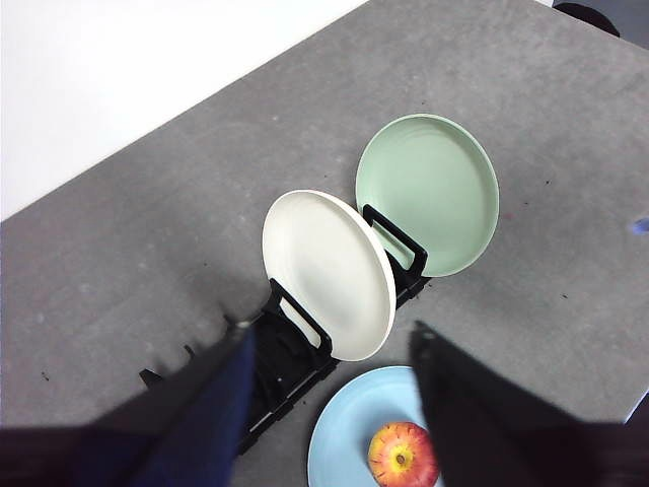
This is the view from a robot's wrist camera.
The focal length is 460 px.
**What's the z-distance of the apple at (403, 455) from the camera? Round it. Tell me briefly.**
The range from the camera to the apple at (403, 455) is 0.44 m.

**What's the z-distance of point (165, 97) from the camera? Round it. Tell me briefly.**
The range from the camera to point (165, 97) is 0.77 m.

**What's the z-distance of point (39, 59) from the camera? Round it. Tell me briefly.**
The range from the camera to point (39, 59) is 0.61 m.

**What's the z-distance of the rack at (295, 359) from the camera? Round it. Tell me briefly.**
The range from the camera to the rack at (295, 359) is 0.55 m.

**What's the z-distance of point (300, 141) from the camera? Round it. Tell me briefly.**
The range from the camera to point (300, 141) is 0.76 m.

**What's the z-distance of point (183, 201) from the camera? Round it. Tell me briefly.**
The range from the camera to point (183, 201) is 0.71 m.

